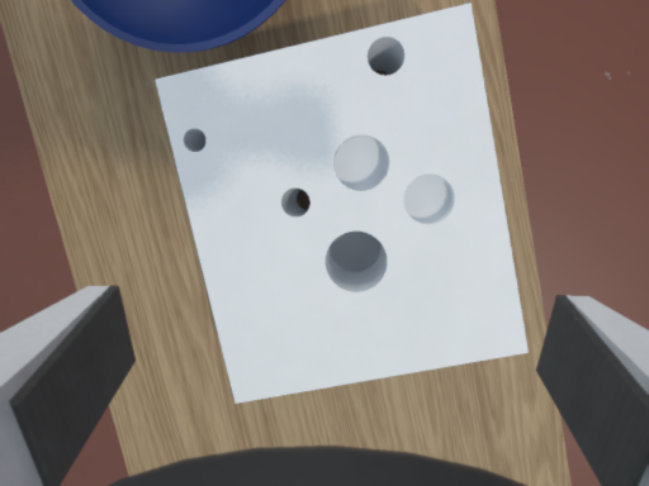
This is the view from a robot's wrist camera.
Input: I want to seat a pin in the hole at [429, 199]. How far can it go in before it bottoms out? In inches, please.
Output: 0.3 inches.
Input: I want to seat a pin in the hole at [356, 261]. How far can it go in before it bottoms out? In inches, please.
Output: 1.9 inches.
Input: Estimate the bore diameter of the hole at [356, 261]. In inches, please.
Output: 1.1 inches.
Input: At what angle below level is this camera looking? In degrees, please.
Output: 82 degrees.
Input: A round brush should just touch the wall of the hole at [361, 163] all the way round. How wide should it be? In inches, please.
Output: 0.9 inches.
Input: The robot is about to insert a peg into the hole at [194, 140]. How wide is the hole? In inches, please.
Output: 0.4 inches.
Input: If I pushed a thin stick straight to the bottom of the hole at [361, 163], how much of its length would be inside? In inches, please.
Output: 0.4 inches.
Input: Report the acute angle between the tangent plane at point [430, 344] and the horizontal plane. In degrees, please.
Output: 0 degrees.
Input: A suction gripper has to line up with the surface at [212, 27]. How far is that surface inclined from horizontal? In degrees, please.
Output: 45 degrees.
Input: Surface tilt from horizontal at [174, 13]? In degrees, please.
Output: 39 degrees.
